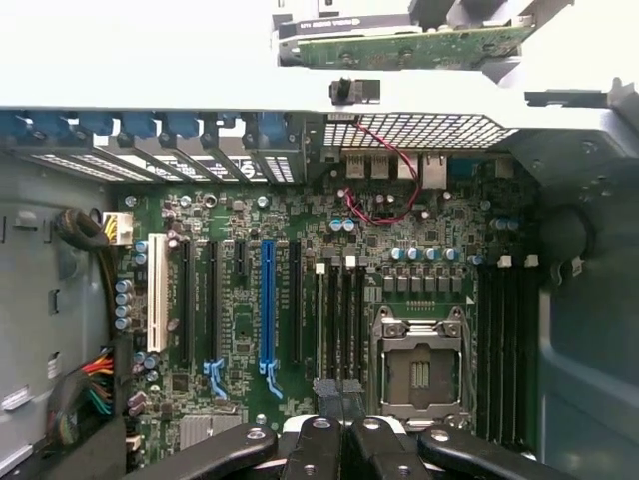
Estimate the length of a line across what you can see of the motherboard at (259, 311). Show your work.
Actual size: about 27.5 cm
Edge pixels: (118, 327), (477, 288)
Size in the image = sqrt((477 - 118)^2 + (327 - 288)^2) = 361 px
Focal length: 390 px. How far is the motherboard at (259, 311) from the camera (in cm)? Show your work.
Distance from the camera = focal length * actual size / size in the image = 390 * 27.5 / 361 = 29.7 cm
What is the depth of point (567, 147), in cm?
20.6
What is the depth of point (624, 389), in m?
0.223
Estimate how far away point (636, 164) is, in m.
0.185
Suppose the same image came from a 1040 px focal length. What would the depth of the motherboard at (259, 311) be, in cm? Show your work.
Distance from the camera = focal length * actual size / size in the image = 1040 * 27.5 / 361 = 79.2 cm
